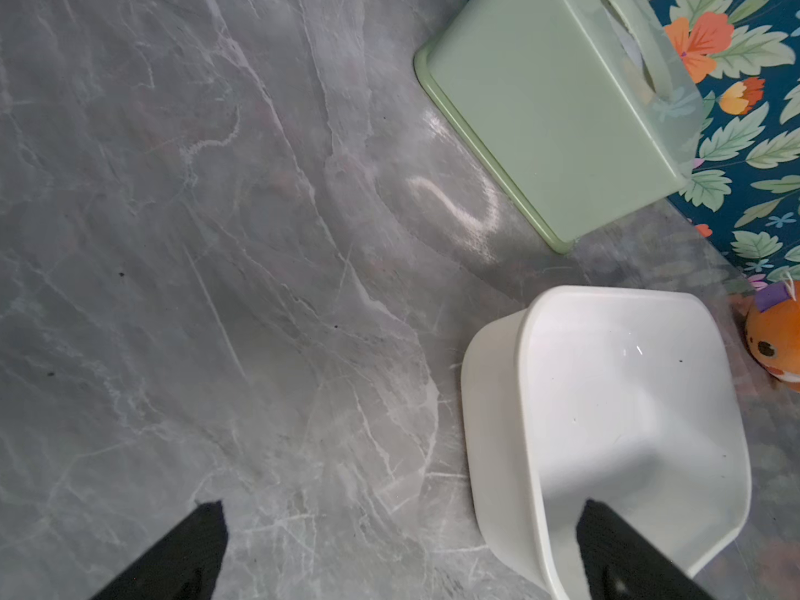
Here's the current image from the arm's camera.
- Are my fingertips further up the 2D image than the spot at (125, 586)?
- Yes.
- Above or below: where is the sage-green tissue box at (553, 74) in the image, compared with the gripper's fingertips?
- The sage-green tissue box at (553, 74) appears above the gripper's fingertips in the image.
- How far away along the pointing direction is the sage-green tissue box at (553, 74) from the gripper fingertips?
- Approx. 7.9 inches.
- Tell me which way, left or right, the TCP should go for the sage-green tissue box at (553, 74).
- Right, I think.
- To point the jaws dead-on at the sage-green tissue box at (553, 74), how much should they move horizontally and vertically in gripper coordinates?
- Go 3.5 inches right and 4.3 inches up.
